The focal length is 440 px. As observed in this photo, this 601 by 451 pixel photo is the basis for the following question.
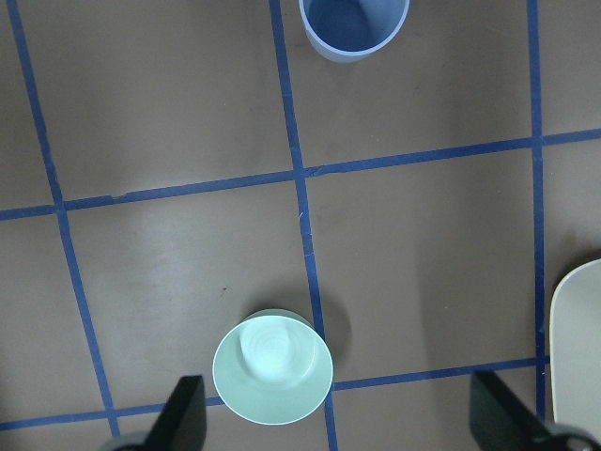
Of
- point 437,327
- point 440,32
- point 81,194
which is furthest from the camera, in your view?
point 437,327

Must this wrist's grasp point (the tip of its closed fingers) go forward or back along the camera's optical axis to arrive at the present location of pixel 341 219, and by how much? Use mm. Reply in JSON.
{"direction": "forward", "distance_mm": 286}

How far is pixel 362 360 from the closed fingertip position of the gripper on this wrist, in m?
0.34

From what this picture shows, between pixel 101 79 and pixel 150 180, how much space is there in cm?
10.5

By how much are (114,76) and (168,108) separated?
58 millimetres

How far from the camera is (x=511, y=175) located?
43.7 cm

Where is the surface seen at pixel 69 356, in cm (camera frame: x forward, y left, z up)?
(47.7, 25.6, -14.4)

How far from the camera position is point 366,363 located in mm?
480

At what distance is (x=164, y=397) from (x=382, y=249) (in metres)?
0.29

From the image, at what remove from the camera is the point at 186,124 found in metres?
0.42

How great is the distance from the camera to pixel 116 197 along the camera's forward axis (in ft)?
1.44

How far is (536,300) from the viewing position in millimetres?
465

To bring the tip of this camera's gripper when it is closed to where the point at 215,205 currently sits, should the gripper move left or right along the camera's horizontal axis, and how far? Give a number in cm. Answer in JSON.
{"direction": "left", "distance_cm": 10.0}

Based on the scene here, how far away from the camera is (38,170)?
43.4 centimetres

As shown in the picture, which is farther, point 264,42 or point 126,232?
point 126,232

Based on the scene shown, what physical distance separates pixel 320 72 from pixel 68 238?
30.5 centimetres

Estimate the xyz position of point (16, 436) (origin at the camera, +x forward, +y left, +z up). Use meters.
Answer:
(0.498, 0.329, -0.243)

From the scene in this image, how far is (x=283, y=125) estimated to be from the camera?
16.76 inches

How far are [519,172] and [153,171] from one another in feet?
1.20

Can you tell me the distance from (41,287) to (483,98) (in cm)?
48.8

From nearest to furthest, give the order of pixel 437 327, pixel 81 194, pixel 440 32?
pixel 440 32, pixel 81 194, pixel 437 327

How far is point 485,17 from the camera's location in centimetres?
40.5

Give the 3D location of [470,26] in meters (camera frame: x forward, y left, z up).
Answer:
(0.407, -0.157, 0.186)

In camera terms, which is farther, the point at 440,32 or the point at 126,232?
the point at 126,232

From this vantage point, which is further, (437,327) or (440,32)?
(437,327)

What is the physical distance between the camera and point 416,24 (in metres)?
0.41

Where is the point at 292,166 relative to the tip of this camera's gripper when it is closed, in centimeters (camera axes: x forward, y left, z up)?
(27.4, 2.2, 11.6)
